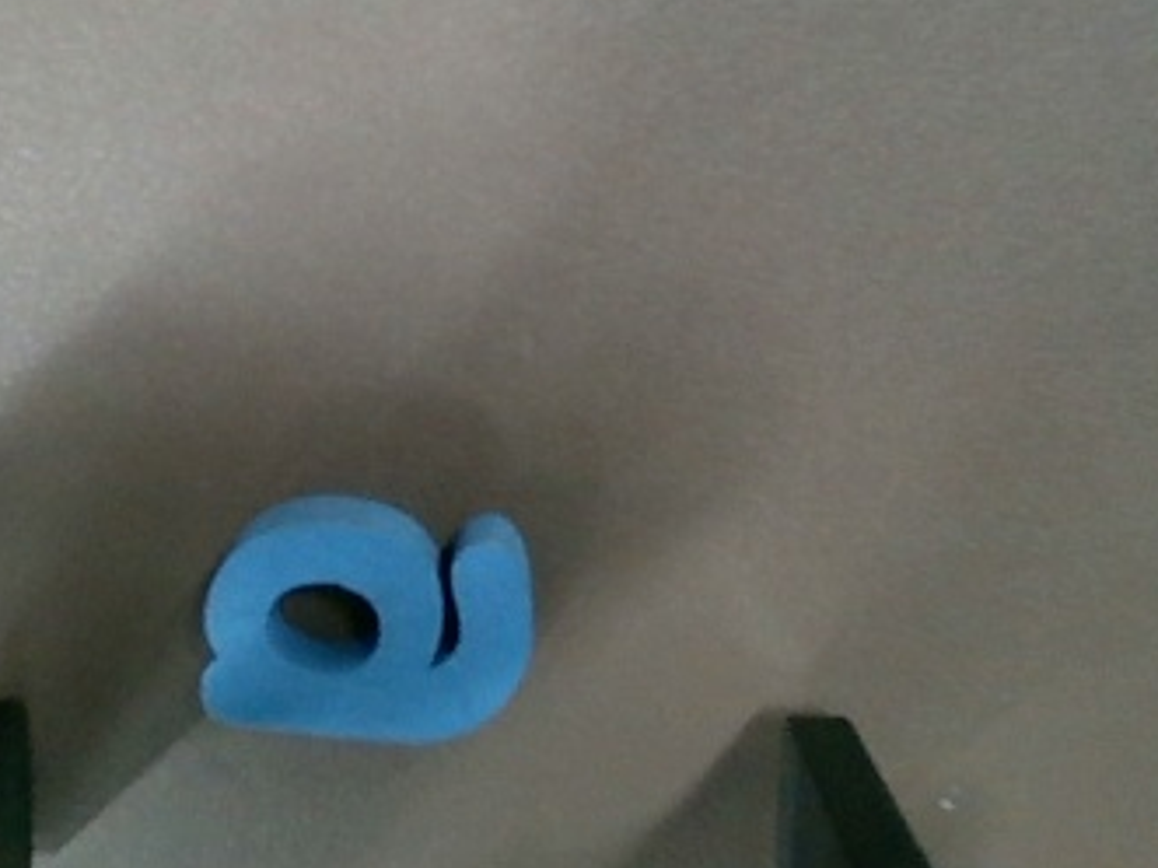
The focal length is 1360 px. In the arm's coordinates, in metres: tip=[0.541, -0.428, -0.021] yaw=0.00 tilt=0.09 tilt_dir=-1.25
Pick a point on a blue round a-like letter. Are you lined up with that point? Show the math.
Blue round a-like letter: at (365, 635)
Where the gripper would land: (405, 786)
Offset right in the image ≈ -0.003 m
Offset up in the image ≈ 0.027 m
Image right, in the arm's axes = (cos(yaw), sin(yaw)) = (cos(0.00), sin(0.00)) = (1.000, 0.000)
Image up, in the arm's axes = (-sin(yaw), cos(yaw)) = (0.000, 1.000)
Move = offset right · image right + offset up · image up = -0.003 · (1.000, 0.000) + 0.027 · (0.000, 1.000) = (-0.003, 0.027) m
Goal = tip + move = (0.541, -0.428) + (-0.003, 0.027) = (0.538, -0.401) m
Length of the move = √((-0.003)² + 0.027²) = 0.027 m
Lined up (within 0.02 m)? 0.027 ≥ 0.02, so no
